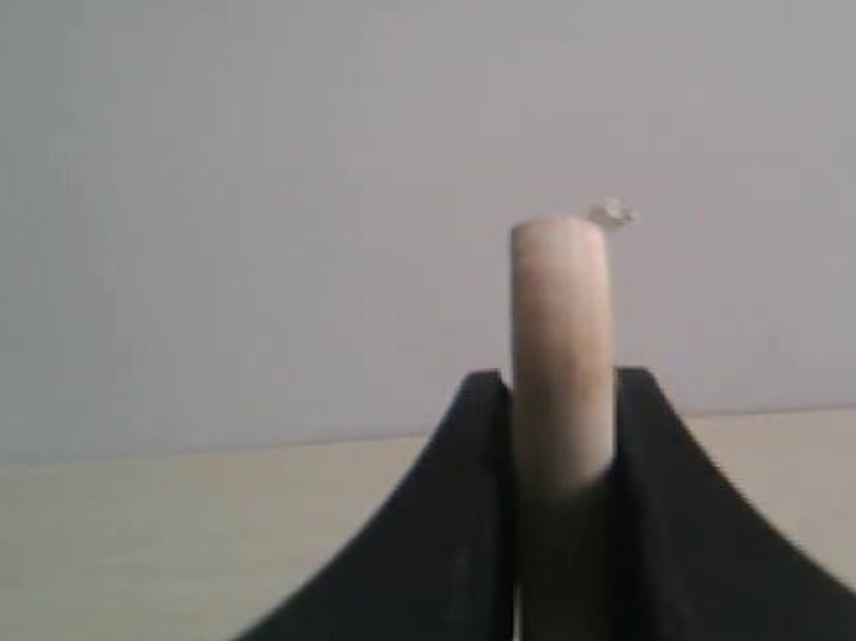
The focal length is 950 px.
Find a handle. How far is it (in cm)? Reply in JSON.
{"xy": [562, 326], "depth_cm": 9.2}
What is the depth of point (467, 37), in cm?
46.2
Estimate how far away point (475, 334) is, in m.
0.521
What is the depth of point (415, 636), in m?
0.065
